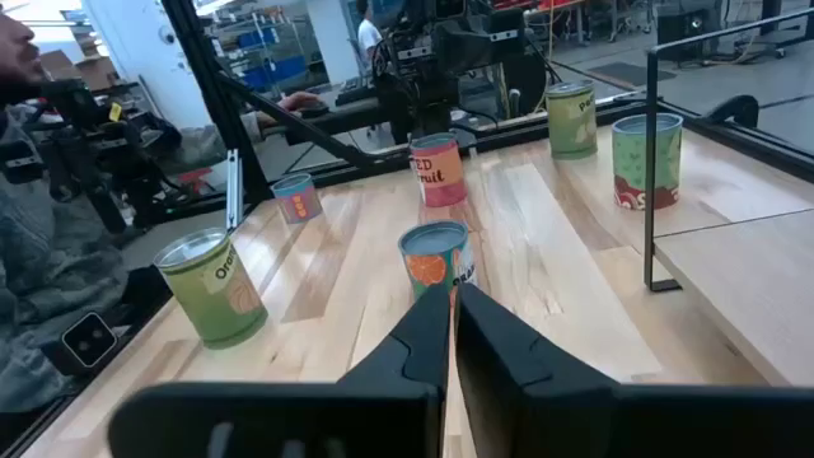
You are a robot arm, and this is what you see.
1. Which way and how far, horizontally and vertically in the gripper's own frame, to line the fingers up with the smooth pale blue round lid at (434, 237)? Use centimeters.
Right 0.7 centimeters, down 7.8 centimeters
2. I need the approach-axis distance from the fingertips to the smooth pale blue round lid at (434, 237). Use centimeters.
24.9 centimeters
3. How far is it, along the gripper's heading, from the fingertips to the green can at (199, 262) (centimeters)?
22.9 centimeters
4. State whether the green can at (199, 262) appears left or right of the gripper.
Left
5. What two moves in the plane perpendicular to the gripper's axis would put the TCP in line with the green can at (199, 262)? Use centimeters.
Left 19.8 centimeters, down 9.4 centimeters
